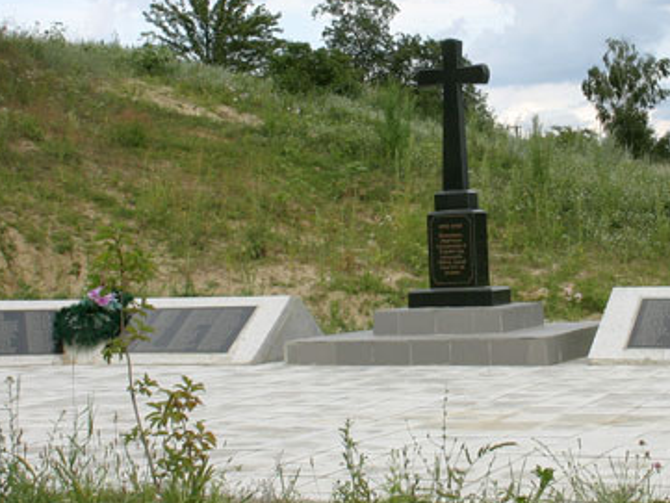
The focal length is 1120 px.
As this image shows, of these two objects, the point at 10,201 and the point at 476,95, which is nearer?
the point at 10,201

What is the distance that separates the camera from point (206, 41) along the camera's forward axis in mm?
37231

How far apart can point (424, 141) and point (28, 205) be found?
912cm

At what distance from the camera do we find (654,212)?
67.4 ft

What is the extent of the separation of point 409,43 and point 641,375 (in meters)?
46.7

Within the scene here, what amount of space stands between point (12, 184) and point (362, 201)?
6118 millimetres

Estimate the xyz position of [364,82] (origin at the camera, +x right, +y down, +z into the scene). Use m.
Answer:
(0.93, -5.16, 34.09)

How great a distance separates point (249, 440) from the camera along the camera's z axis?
696 centimetres

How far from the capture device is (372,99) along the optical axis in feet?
94.2

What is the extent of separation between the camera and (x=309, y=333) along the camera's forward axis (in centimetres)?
1336

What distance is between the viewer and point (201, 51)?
37318 millimetres

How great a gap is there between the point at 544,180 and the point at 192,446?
1724cm

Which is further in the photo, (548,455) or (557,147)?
(557,147)

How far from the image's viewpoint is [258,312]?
1312 centimetres

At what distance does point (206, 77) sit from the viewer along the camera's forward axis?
88.9 ft

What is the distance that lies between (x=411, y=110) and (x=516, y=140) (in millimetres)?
2952

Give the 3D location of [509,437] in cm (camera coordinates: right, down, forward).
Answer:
(106, 112, 673)

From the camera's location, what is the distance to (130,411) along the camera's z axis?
8.55 meters

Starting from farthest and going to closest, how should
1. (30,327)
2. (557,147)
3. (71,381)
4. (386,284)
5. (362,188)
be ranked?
(557,147)
(362,188)
(386,284)
(30,327)
(71,381)

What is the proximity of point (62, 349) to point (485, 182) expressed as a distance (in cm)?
1061

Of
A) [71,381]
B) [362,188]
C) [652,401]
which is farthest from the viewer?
[362,188]

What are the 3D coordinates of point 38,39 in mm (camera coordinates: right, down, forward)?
(-6697, -4814, 25905)
